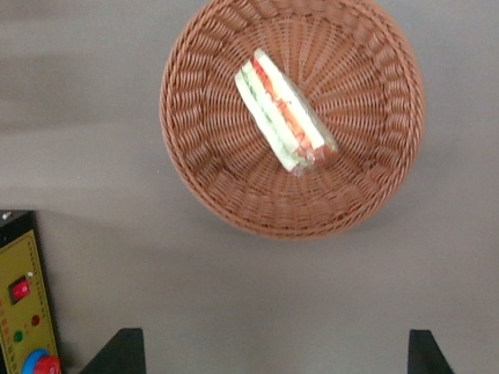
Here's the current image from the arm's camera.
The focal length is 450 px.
Looking at the image, the reddish-brown wicker basket seen at (218,187) is positioned relative to the sandwich in this vertical direction: down.
In this photo, the way the black control box seen at (8,314) must go, left or right, to reach the reddish-brown wicker basket seen at (218,187) is right.
To place the sandwich at the black control box seen at (8,314), the robot would have to move it horizontally to the left in the image.
In image terms, the vertical direction the reddish-brown wicker basket seen at (218,187) must move to reach the black control box seen at (8,314) is down.
